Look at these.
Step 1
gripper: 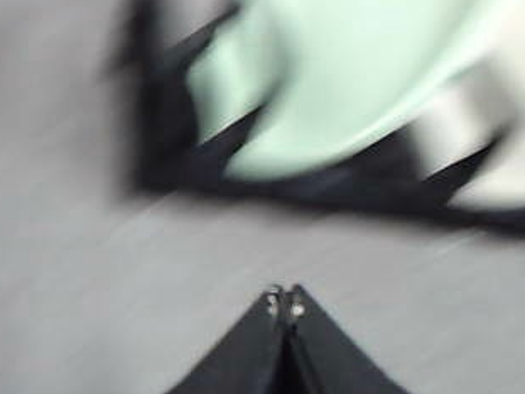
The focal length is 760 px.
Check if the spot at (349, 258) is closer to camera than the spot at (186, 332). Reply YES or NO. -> NO
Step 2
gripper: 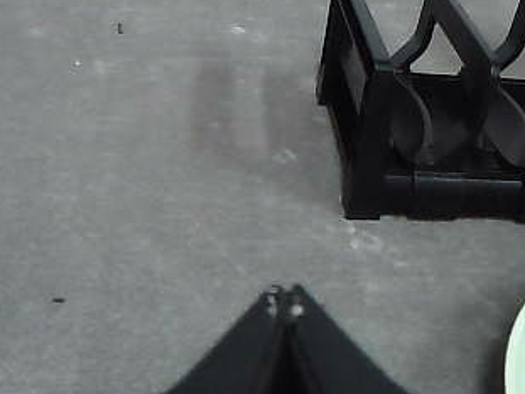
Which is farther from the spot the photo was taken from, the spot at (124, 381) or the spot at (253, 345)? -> the spot at (124, 381)
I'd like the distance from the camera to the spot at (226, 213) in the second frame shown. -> 0.341 m
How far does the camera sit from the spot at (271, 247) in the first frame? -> 0.374 m
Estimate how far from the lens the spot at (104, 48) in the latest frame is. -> 0.456 m
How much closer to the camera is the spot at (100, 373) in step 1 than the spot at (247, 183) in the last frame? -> 0.073 m
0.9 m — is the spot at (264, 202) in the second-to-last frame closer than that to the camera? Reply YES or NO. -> YES
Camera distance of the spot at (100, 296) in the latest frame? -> 0.292 m
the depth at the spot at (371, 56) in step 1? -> 0.369 m
